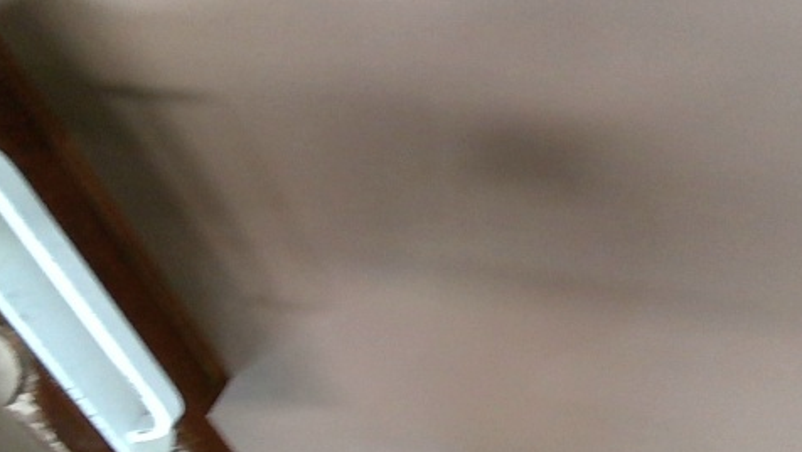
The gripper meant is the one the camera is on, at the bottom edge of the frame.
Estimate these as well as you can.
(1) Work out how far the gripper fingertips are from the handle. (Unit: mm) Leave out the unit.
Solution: 234
